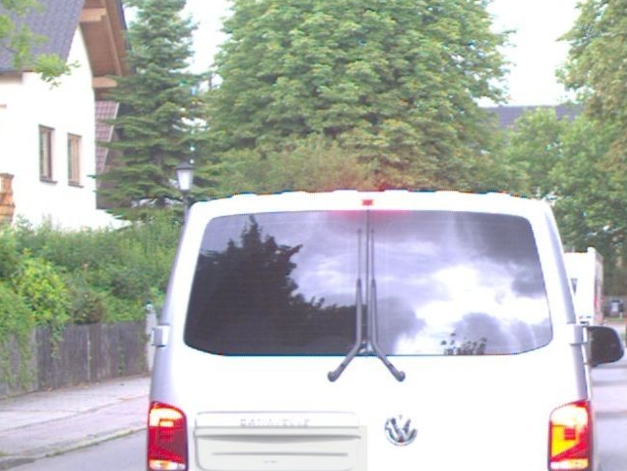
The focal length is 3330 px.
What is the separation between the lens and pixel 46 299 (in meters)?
51.0

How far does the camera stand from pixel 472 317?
41.7 feet

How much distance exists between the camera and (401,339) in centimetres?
1274

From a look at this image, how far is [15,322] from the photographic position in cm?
4844

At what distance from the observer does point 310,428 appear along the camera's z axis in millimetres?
12715

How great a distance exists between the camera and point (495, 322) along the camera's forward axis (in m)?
12.7

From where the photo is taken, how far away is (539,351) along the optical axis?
502 inches

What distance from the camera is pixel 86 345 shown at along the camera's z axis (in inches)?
2131
